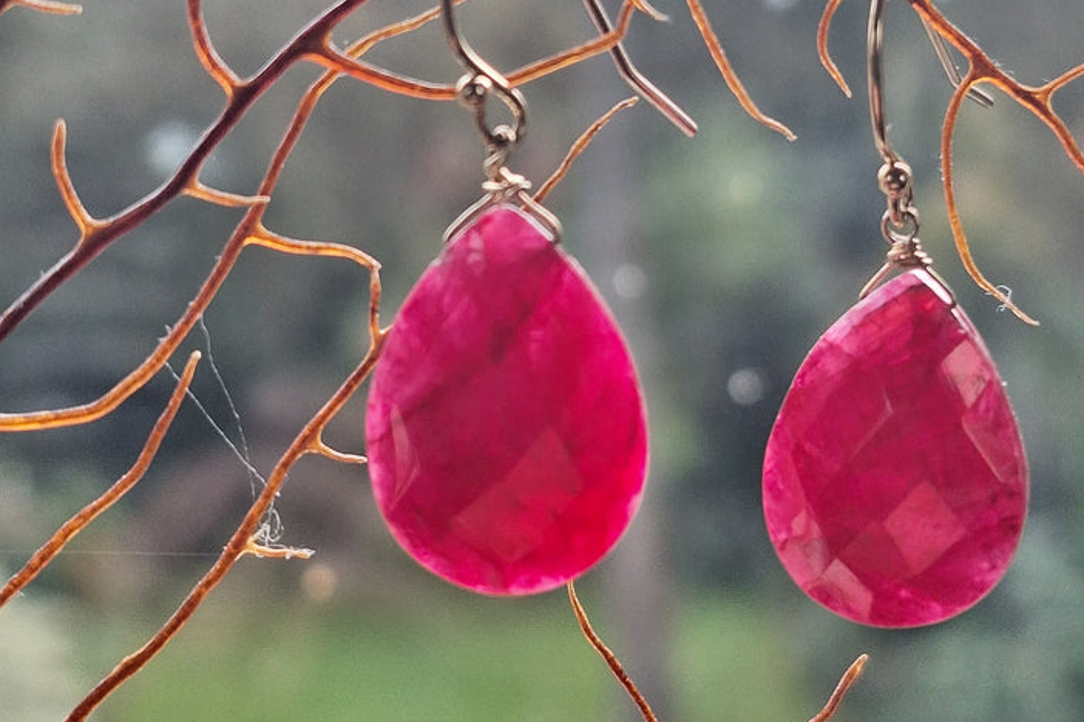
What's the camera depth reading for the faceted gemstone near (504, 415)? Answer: 114mm
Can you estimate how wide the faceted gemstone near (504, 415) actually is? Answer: 14mm
